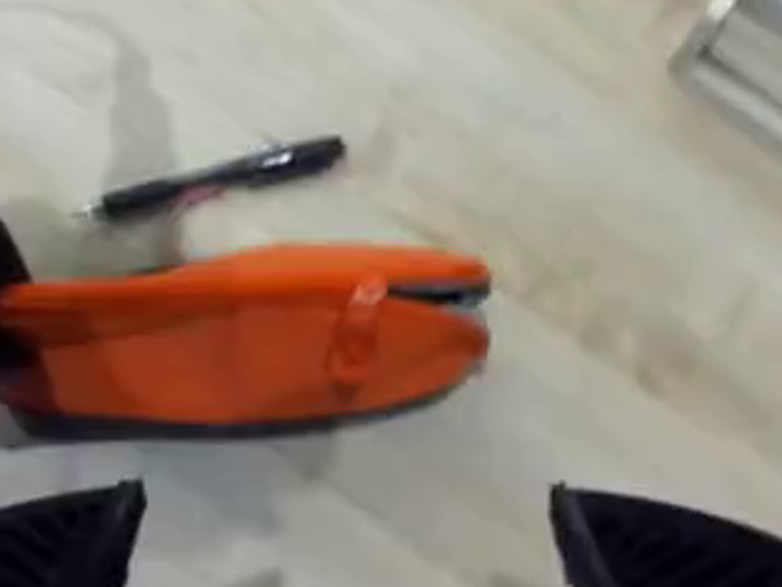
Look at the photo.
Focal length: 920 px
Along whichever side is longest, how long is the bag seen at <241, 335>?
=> 19.2 centimetres
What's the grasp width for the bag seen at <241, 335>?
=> 7.9 centimetres
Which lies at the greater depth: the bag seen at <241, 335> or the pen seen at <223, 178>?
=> the pen
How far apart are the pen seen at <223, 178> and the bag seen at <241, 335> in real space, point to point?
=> 13.0 centimetres
